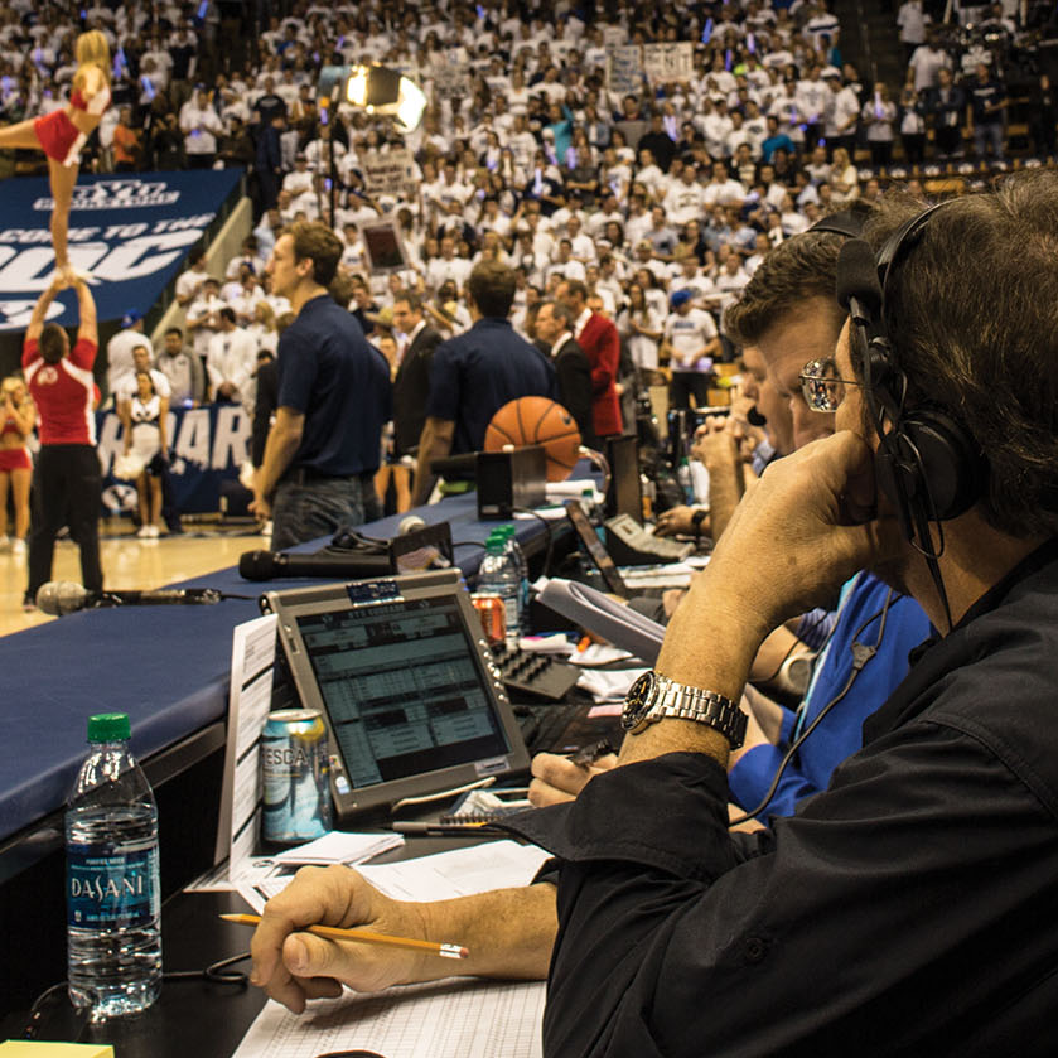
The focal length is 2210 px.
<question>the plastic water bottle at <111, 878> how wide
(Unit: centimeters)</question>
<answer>5.7 centimeters</answer>
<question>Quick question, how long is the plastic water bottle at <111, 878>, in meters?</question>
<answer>0.186 meters</answer>
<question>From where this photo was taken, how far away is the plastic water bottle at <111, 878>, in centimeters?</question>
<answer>132.9 centimeters</answer>
